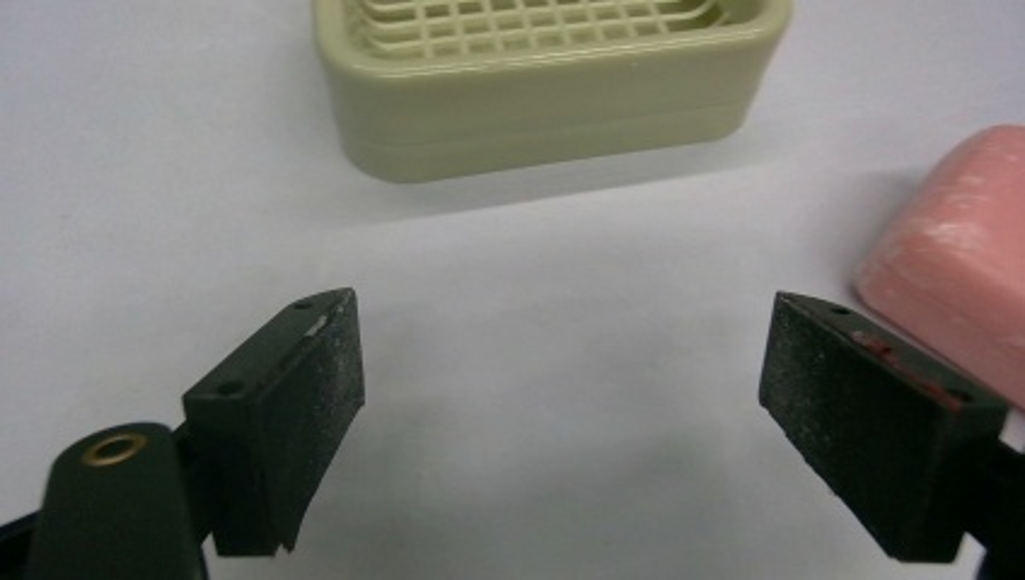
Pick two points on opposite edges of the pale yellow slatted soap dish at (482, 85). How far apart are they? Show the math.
Actual span ≈ 11.1 cm
Opposite edges: (332, 90), (755, 90)
Span in the image = 755 − 332 = 423 px
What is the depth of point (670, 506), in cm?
10.7
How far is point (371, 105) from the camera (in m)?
0.12
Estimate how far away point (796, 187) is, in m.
0.15
